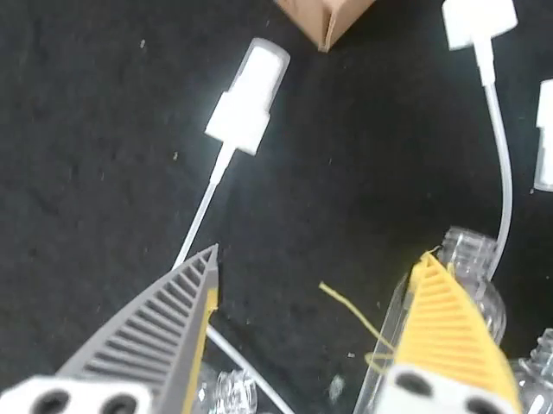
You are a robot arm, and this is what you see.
How far back from the lens is pixel (306, 190), in cm? Tell me briefly.
Measured from the camera, pixel (306, 190) is 18.6 centimetres away.
Pixel (77, 298) is how far from the camera, in cm? Tell me briefly.
Along the camera's viewing axis, pixel (77, 298) is 21.3 centimetres out.
Camera-to-pixel (282, 59) range, in cm? Tell me briefly.
Seen from the camera, pixel (282, 59) lies at a depth of 18.1 centimetres.
